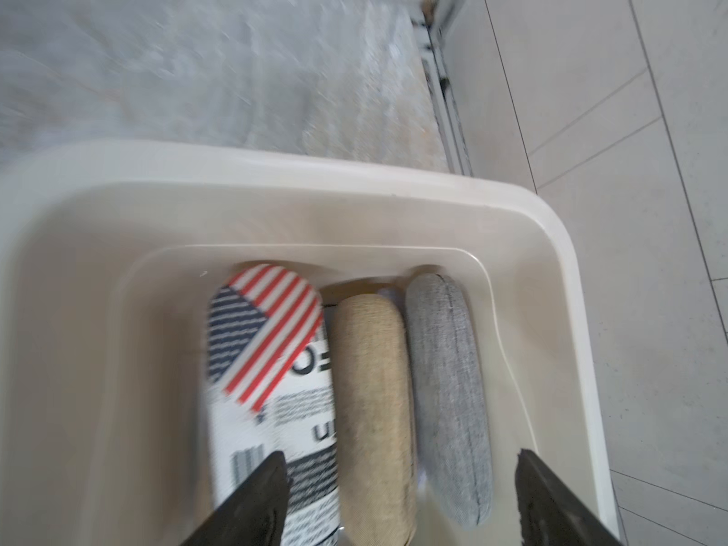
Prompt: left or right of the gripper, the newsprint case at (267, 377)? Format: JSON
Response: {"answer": "left"}

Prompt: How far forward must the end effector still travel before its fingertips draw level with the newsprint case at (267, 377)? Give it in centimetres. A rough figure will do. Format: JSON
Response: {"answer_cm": 6}

